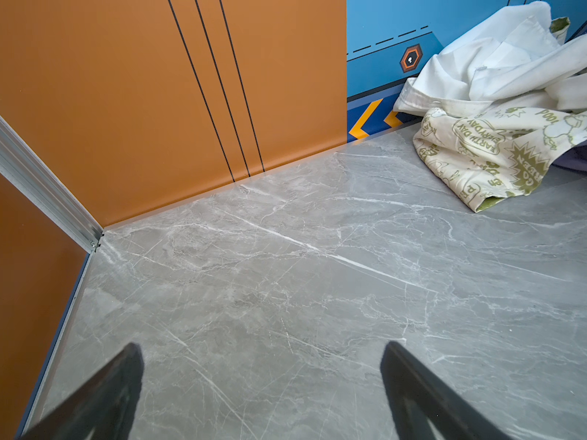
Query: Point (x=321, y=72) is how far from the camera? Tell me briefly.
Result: About 18.6 inches from the camera.
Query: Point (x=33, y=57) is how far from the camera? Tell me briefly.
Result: 12.5 inches.
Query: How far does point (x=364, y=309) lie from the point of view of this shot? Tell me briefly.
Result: Close to 12.1 inches.
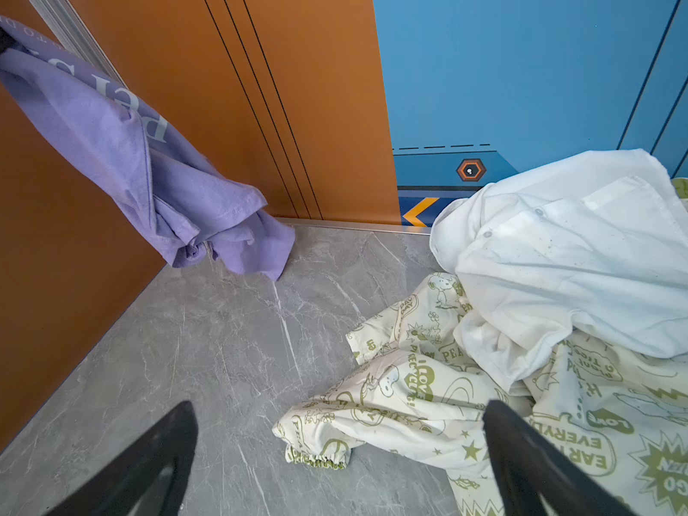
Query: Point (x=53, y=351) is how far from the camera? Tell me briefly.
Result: About 24.1 inches from the camera.
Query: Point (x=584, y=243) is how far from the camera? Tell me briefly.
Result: 15.5 inches.
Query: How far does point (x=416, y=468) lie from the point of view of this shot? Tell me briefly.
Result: Close to 13.8 inches.
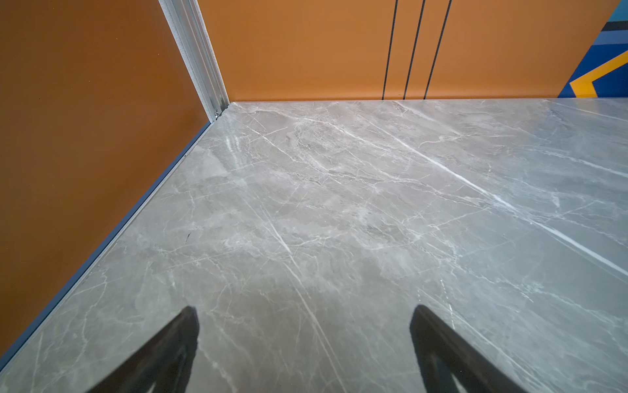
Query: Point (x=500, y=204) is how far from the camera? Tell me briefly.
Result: About 8.4 inches from the camera.
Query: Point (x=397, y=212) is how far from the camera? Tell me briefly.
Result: 8.6 inches.
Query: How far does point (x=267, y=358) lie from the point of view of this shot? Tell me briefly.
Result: Close to 5.9 inches.
